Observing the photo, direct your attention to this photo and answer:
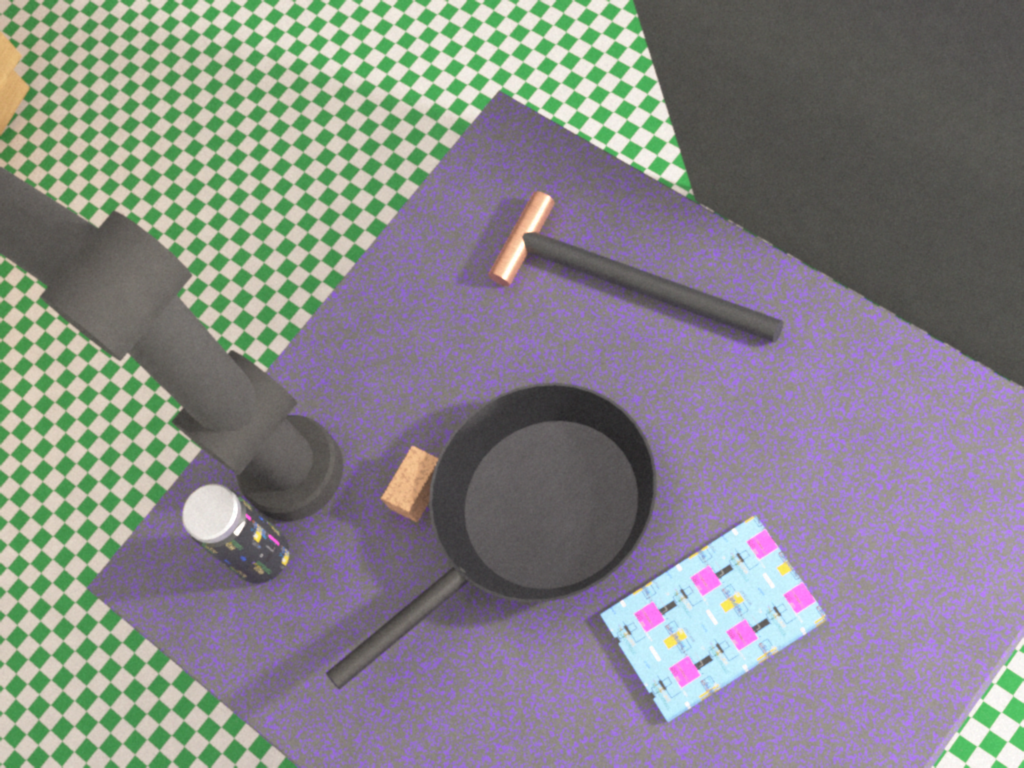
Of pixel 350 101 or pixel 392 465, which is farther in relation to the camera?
pixel 350 101

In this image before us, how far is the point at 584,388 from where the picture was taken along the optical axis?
1856mm

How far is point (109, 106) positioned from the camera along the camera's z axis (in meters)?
3.06

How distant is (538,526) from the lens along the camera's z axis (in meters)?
1.85

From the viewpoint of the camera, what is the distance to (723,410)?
6.091ft

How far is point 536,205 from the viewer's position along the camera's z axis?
198.2 cm

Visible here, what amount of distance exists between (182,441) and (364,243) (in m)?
0.42

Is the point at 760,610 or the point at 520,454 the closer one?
the point at 760,610

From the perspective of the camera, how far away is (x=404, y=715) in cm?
180.9

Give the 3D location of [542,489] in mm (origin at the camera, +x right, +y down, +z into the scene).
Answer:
(32, 111, 1867)

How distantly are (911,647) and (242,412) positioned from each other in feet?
2.25

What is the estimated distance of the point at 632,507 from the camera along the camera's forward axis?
1834 millimetres

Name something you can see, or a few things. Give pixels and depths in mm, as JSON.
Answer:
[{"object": "hammer", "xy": [619, 274], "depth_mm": 1924}, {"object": "box", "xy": [411, 484], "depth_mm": 1873}]

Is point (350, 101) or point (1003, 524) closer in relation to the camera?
point (1003, 524)

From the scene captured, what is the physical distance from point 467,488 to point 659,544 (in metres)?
0.22

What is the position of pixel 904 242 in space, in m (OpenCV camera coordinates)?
(0.512, -0.185, 2.316)

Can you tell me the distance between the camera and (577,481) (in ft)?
6.11

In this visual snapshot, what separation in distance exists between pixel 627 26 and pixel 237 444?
135.7 centimetres
